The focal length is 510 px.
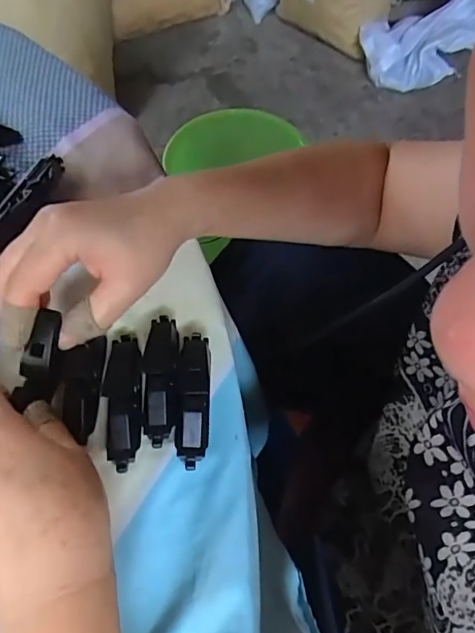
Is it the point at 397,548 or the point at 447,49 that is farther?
the point at 447,49

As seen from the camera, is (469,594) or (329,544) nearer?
(469,594)

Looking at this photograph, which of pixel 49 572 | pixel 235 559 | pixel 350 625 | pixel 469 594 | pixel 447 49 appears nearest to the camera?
pixel 49 572

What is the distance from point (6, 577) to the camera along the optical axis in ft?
0.666

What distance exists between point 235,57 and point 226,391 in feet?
6.039

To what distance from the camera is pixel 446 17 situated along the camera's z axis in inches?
68.06

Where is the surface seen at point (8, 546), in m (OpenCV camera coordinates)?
(-0.093, 0.093, 0.206)

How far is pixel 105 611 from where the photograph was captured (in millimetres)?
204

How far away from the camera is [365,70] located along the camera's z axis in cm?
176.4

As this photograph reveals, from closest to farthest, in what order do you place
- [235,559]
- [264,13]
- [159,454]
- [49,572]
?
[49,572] → [235,559] → [159,454] → [264,13]

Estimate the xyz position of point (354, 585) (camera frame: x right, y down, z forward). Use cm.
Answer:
(8.6, 19.6, 37.0)

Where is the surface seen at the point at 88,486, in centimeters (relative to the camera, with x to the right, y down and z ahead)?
(-6.7, 7.6, 22.9)

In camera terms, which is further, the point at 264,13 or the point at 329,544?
the point at 264,13

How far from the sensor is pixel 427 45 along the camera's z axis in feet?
5.666

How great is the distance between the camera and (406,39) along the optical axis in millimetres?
1712

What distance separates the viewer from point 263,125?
1.352 m

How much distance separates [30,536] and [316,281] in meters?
0.308

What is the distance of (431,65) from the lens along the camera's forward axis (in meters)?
1.756

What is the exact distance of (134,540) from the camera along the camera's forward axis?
0.881 ft

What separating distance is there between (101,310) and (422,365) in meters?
0.244

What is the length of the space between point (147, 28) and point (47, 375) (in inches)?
74.52

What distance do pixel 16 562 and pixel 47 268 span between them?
0.141 metres

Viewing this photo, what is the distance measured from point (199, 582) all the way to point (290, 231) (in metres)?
0.237
